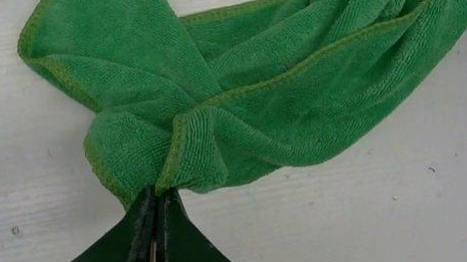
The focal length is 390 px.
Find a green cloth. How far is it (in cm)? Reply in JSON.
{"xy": [209, 101], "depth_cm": 21.1}
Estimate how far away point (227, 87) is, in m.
0.217
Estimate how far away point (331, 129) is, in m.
0.220
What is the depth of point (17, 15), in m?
0.202
